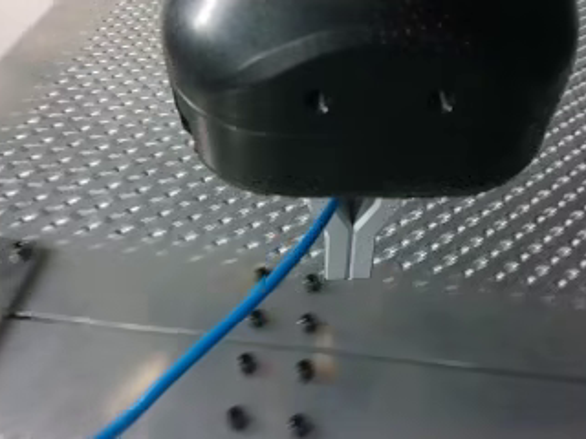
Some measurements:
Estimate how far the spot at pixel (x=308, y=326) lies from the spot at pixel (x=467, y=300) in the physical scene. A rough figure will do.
4 inches
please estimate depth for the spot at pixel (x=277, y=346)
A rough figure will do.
12 inches
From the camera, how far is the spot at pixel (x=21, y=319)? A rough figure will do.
12 inches
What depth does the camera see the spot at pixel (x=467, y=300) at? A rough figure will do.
13 inches
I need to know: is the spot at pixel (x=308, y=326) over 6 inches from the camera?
yes
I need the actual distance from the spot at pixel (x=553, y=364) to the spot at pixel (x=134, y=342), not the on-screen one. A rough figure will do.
9 inches
